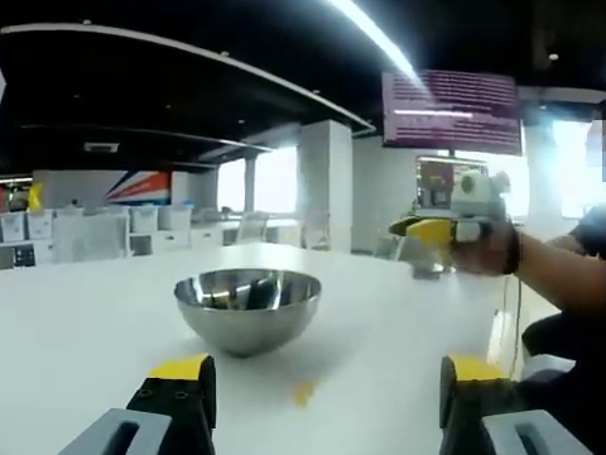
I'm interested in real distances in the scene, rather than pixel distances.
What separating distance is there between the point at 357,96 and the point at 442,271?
378.1 centimetres

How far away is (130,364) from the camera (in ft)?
0.834

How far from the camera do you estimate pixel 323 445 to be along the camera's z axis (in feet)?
0.536

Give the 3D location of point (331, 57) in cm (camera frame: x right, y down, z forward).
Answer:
(30.3, -209.4, 280.3)

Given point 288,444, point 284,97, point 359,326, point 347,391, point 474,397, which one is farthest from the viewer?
point 284,97

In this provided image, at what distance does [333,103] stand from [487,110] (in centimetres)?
358.9

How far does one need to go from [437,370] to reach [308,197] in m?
4.590

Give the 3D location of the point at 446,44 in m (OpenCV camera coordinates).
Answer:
(1.512, -2.035, 2.112)

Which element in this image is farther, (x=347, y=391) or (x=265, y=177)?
(x=265, y=177)

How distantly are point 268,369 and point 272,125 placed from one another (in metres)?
5.245

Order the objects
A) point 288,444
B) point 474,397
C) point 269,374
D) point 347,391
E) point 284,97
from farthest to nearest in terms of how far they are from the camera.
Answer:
point 284,97 > point 269,374 > point 347,391 > point 288,444 > point 474,397

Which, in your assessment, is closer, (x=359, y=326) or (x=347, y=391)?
(x=347, y=391)

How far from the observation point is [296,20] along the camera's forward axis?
212.7 cm

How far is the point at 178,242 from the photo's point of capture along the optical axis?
2351 mm

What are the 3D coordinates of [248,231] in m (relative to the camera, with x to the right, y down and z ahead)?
(-0.597, 0.047, 2.862)

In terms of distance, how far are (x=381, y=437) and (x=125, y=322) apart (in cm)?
42.8

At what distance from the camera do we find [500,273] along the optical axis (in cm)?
31.4

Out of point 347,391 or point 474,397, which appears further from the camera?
point 347,391

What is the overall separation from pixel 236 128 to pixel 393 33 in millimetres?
3683

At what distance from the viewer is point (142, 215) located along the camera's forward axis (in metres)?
2.137

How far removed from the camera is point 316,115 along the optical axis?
4576 millimetres

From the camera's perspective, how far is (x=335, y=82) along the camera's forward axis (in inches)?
135.00

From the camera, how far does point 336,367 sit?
0.950 ft
